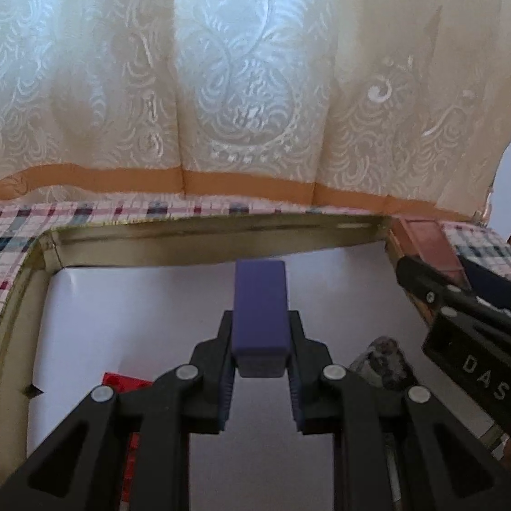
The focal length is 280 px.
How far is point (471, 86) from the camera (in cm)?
21.6
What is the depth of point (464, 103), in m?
0.234
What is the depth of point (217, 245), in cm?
20.8
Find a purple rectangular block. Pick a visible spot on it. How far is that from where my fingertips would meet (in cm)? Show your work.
Where the fingertips would meet: pixel (260, 321), depth ≈ 13.1 cm
Purple rectangular block: pixel (259, 335), depth ≈ 9.0 cm
Ahead = object depth − fingertip depth = 9.0 − 13.1 = -4.1 cm
Right of the fingertips ≈ 0.0 cm
Down from the fingertips ≈ -0.6 cm
Straight-line distance = √(ahead² + right² + down²) = √((-4.1)² + 0.0² + (-0.6)²) = 4.1 cm
